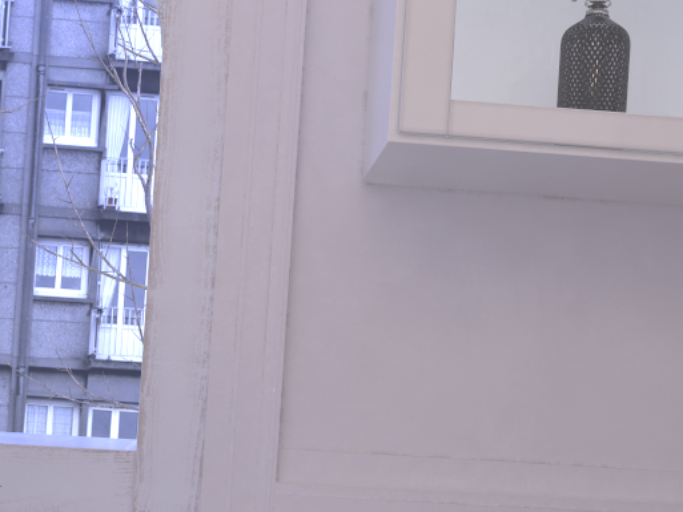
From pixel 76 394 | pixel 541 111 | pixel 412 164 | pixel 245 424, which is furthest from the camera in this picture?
pixel 76 394

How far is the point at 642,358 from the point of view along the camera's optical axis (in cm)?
181

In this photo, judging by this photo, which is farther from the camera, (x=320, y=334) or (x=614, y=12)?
(x=320, y=334)

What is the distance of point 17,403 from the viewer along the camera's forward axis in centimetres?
501

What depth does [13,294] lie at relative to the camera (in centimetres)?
504

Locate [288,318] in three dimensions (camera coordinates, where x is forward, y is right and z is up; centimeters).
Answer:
(178, -8, -9)

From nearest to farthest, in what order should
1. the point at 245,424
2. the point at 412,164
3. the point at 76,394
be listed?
the point at 412,164 → the point at 245,424 → the point at 76,394

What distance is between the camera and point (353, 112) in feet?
5.92

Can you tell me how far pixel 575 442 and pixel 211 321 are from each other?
23.2 inches

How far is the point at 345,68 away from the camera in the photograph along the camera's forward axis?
1809mm

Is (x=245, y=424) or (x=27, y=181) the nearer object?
(x=245, y=424)

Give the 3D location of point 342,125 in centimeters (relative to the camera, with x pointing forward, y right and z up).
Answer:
(180, 0, 20)

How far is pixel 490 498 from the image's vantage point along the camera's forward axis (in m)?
1.76

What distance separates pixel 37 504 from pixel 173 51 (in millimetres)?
722

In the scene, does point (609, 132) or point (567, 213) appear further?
point (567, 213)

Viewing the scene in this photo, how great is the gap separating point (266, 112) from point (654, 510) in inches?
33.1

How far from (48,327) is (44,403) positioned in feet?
1.07

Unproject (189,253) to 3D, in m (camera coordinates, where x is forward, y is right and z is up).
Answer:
(1.81, -0.23, 0.00)

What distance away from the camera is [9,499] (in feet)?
5.80

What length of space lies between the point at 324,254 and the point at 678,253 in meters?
0.55

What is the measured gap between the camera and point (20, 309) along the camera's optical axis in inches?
198

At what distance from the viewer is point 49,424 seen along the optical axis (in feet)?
16.5

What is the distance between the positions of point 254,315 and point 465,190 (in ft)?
1.22
